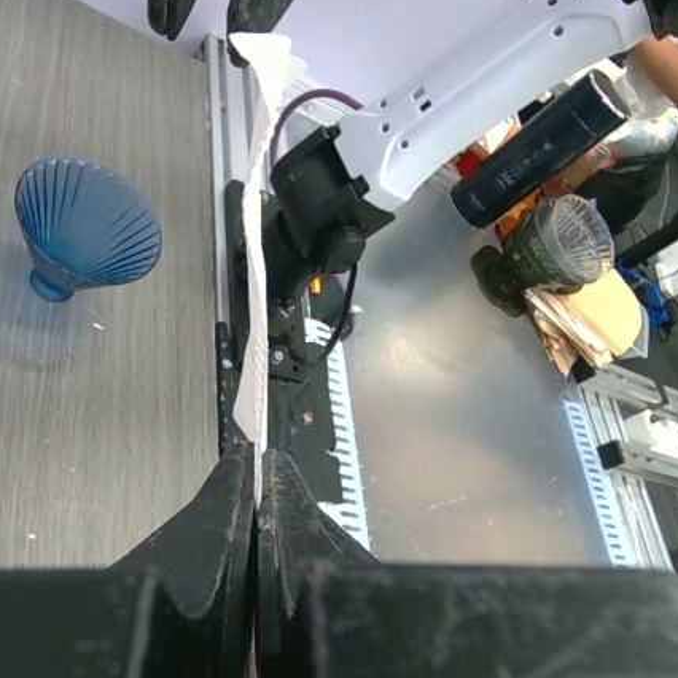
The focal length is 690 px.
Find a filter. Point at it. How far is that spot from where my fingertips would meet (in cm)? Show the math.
Where the fingertips would meet: pixel (253, 459), depth ≈ 14.9 cm
Filter: pixel (85, 214), depth ≈ 46.6 cm
Ahead = object depth - fingertip depth = 46.6 - 14.9 = 31.7 cm
Right of the fingertips ≈ -12.0 cm
Down from the fingertips ≈ -12.8 cm
Total distance = √(ahead² + right² + down²) = √(31.7² + (-12.0)² + (-12.8)²) = 36.2 cm
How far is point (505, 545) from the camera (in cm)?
63.3
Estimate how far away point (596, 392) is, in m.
0.863
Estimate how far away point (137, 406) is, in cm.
48.1
